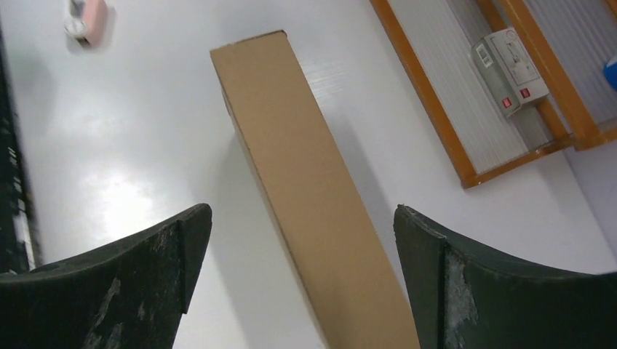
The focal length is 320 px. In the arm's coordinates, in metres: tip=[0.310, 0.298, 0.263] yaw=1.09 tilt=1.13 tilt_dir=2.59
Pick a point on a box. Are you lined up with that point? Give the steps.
Box: at (305, 182)
Where the gripper would land, going straight down: (291, 225)
Gap right in the image ≈ 0.009 m
Gap up in the image ≈ 0.031 m
Image right, in the arm's axes = (cos(yaw), sin(yaw)) = (cos(1.09), sin(1.09)) = (0.462, 0.887)
Image up, in the arm's axes = (-sin(yaw), cos(yaw)) = (-0.887, 0.462)
Move = gap right × image right + gap up × image up = 0.009 × (0.462, 0.887) + 0.031 × (-0.887, 0.462) = (-0.023, 0.022) m
Target = tip + move = (0.310, 0.298) + (-0.023, 0.022) = (0.287, 0.320) m
Length of the move = √((-0.023)² + 0.022²) = 0.032 m
Lined up (within 0.02 m)? 0.032 ≥ 0.02, so no
